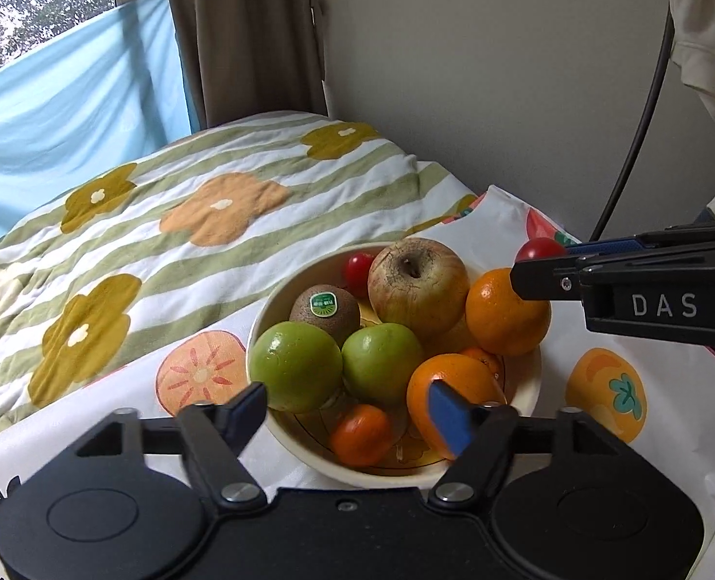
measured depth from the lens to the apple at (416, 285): 230mm
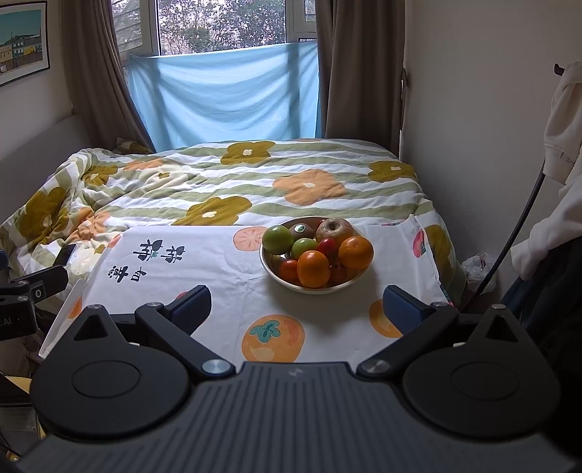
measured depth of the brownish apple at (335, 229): 480mm
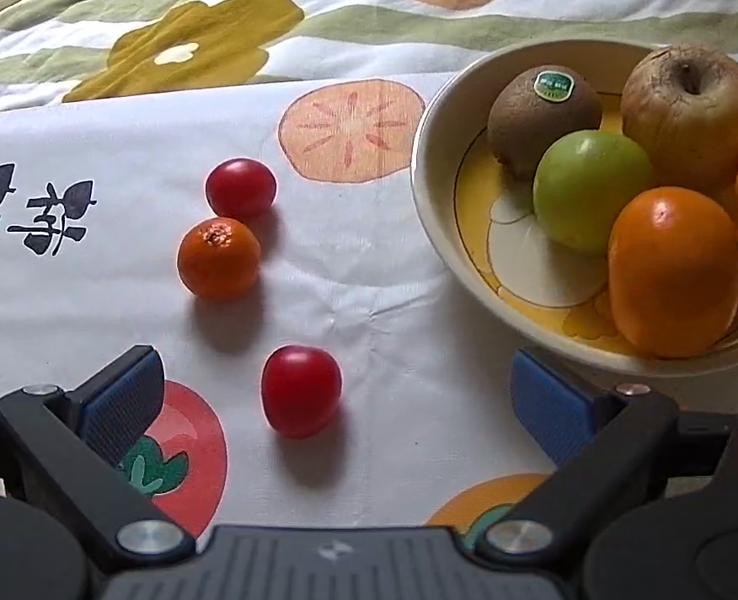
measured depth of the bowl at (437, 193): 270mm
